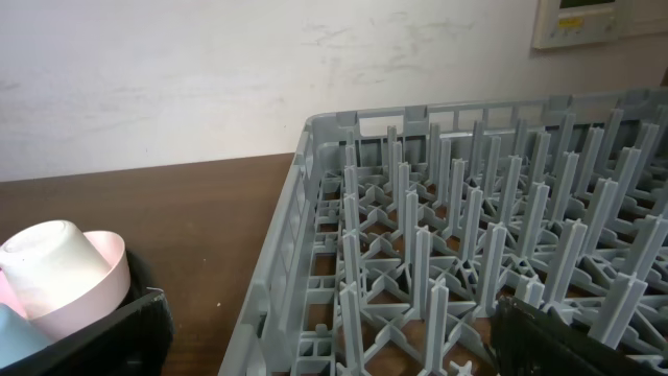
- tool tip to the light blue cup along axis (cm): 9.2
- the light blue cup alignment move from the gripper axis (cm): 21.0 left / 12.0 down
